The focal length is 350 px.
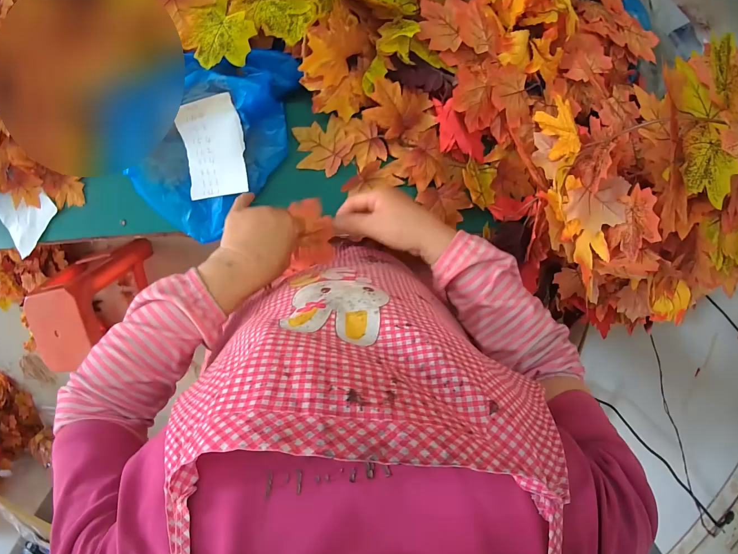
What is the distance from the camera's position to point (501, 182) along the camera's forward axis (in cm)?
50.4

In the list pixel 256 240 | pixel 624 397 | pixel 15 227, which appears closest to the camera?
pixel 256 240

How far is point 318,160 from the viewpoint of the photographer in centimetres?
46.1

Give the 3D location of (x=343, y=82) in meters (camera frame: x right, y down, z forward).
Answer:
(-0.025, -0.253, 0.397)

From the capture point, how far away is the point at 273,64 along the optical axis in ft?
1.173

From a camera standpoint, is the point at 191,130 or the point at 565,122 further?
the point at 191,130

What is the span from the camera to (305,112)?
0.435 m

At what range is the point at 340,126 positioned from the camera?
1.472ft

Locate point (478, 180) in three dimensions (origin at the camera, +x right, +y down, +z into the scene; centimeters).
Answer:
(16.6, -14.2, 48.2)

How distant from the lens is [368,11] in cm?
36.6

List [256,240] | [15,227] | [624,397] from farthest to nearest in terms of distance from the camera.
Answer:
[624,397]
[15,227]
[256,240]

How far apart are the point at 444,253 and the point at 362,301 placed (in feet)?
0.409

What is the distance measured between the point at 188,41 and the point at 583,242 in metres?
0.549

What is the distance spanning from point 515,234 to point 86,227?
0.687 metres

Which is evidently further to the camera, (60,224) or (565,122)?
(60,224)

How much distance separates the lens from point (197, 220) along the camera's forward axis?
1.451 ft

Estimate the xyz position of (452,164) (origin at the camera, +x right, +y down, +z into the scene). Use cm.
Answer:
(12.7, -16.6, 48.4)

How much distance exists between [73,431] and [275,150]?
16.15 inches

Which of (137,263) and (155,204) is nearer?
(155,204)

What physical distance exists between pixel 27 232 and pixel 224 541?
66.3 centimetres

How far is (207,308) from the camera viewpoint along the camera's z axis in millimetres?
277

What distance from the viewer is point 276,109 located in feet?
1.329

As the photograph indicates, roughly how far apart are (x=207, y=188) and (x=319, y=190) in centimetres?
15.8
